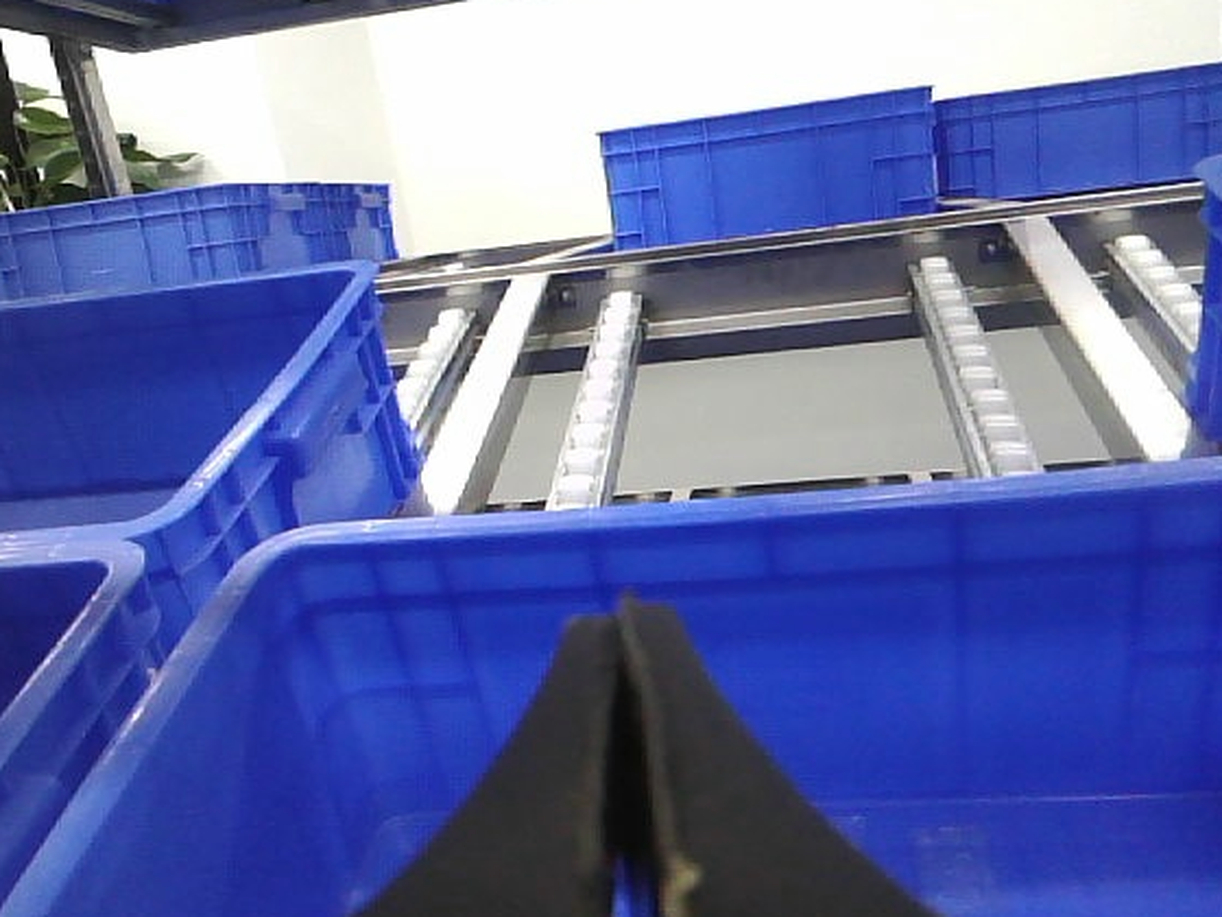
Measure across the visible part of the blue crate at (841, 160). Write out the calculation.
Physical size ≈ 42.4 cm
Edges: (609, 190), (931, 149)
Size in pixels = √((931 - 609)² + (190 - 149)²) = 325 px
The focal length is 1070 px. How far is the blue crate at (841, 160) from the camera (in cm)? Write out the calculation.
Depth = focal length · physical size / size in pixels = 1070 · 42.4 / 325 = 139.6 cm
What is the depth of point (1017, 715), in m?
0.446
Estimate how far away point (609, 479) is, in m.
0.780
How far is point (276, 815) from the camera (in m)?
0.427
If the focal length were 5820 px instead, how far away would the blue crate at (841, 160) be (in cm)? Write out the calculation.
Depth = focal length · physical size / size in pixels = 5820 · 42.4 / 325 = 759.3 cm
